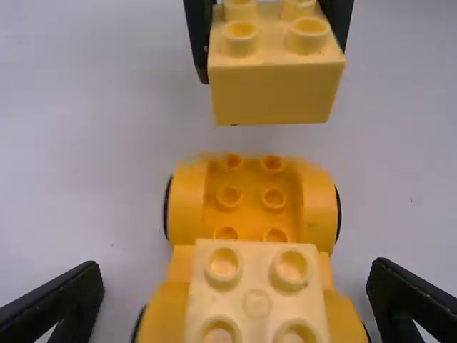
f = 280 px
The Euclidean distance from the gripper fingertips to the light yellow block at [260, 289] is 1.2 inches.
